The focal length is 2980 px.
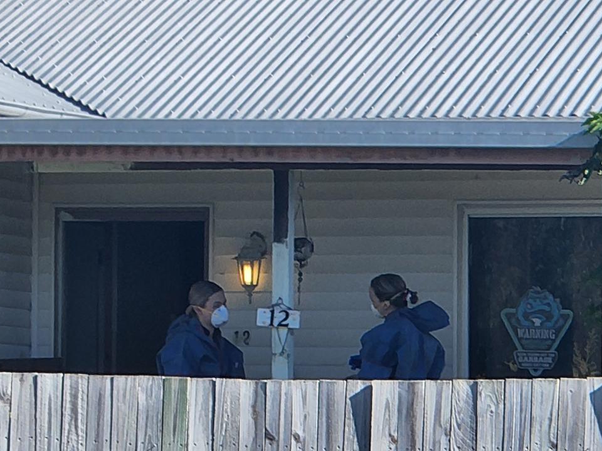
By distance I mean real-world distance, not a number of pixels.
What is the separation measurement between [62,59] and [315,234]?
204 centimetres

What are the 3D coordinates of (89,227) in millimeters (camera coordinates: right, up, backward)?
(-1534, -11, -21680)

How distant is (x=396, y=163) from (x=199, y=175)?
142 inches

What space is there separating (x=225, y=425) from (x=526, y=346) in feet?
23.4

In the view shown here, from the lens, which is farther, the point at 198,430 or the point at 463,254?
the point at 463,254

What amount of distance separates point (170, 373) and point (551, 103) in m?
2.71

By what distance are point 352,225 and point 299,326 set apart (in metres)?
1.55

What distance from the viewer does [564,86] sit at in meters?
17.6

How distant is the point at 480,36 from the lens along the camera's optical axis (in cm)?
1947

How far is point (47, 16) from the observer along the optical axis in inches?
844

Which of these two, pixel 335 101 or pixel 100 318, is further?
pixel 100 318

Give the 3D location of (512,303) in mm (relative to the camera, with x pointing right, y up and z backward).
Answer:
(1389, -514, -19648)

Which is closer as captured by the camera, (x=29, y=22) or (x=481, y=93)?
(x=481, y=93)

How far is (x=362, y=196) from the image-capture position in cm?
1977

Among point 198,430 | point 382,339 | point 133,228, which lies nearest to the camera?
point 198,430

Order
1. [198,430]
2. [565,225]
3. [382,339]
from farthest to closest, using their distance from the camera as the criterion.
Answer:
1. [565,225]
2. [382,339]
3. [198,430]

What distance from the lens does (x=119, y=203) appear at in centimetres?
2060

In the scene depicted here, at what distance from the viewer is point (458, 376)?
63.9ft

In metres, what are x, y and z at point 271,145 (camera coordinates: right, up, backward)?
(-0.16, 0.43, -16.00)

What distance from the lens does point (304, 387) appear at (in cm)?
1260

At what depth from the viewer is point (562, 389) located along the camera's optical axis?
1238 cm

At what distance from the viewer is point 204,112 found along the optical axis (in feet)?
58.4

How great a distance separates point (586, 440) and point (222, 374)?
5.16 meters
